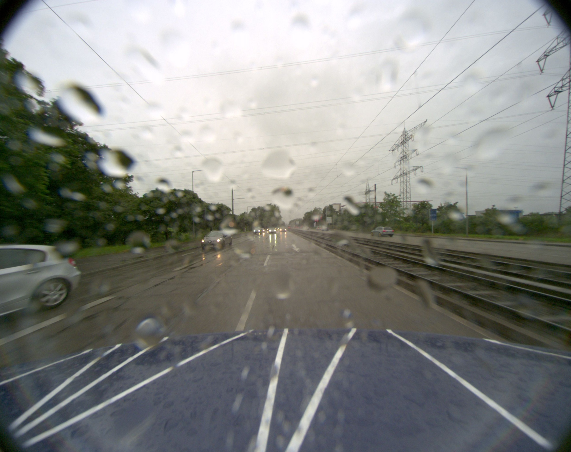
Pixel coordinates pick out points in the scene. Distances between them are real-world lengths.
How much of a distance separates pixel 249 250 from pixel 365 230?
4493 cm

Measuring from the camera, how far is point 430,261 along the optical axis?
30.7 ft

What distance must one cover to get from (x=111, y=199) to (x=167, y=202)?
8.33 metres

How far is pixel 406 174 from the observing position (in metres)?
65.9

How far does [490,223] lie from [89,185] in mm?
42334

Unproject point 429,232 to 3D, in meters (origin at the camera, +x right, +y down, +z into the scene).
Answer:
(23.02, 0.70, 32.29)

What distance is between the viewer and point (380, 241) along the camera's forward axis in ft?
70.0

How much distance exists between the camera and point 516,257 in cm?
1001

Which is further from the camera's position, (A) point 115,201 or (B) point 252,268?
(A) point 115,201

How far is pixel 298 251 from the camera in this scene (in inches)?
532

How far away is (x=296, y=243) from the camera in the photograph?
19.0 metres

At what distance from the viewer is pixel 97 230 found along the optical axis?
22.6 meters

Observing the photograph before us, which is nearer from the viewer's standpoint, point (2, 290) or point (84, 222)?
point (2, 290)

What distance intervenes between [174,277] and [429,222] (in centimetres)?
3829

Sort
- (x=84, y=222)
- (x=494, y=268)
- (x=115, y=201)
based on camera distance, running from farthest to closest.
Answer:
(x=115, y=201) → (x=84, y=222) → (x=494, y=268)

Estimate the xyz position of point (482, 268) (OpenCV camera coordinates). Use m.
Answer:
(8.07, 1.64, 8.24)

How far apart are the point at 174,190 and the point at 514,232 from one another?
123 ft

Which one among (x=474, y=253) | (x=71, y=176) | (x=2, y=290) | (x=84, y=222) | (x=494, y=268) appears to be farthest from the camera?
(x=71, y=176)

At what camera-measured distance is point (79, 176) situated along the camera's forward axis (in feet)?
51.2

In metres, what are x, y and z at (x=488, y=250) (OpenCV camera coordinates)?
(13.00, 1.44, 12.89)

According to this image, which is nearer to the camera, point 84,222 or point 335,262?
point 335,262

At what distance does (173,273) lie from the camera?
7.77 meters

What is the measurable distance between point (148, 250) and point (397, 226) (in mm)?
42501
